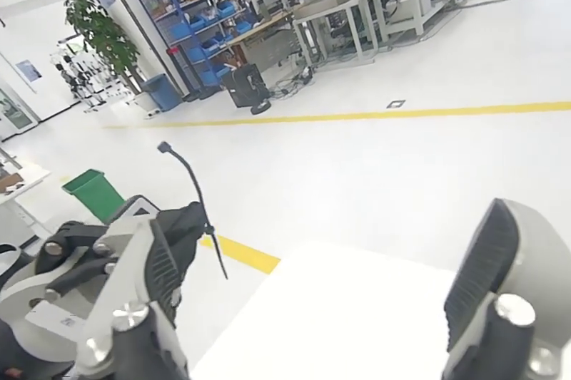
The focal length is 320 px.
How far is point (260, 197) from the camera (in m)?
2.159
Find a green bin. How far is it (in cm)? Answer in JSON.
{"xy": [91, 190], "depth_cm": 224.8}
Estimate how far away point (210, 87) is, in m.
5.073
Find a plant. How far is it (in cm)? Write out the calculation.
Pixel: (101, 33)
Edges: (95, 51), (121, 28)
Apparent size = sqrt((121 - 95)**2 + (51 - 28)**2) = 35 px
Real size ~ 52.6 cm
Distance = focal length * real size / apparent size = 320 * 52.6 / 35 = 480.9 cm
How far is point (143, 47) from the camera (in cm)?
497.7
